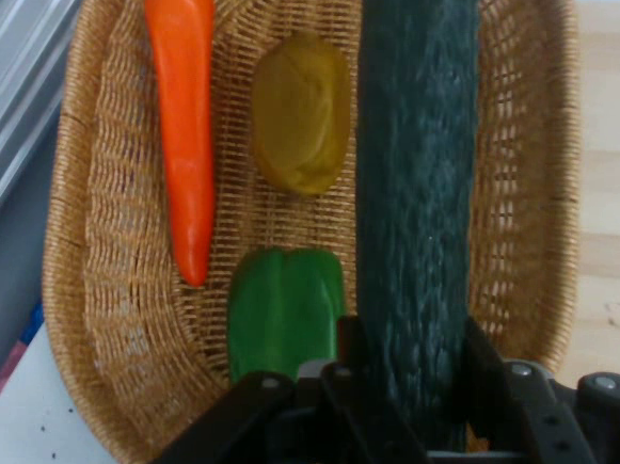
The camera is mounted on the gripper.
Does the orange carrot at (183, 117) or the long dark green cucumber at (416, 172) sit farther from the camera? The orange carrot is farther.
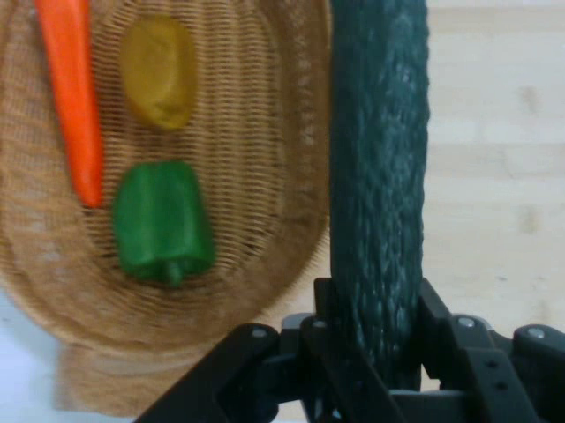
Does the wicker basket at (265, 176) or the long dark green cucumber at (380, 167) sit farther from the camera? The wicker basket is farther.
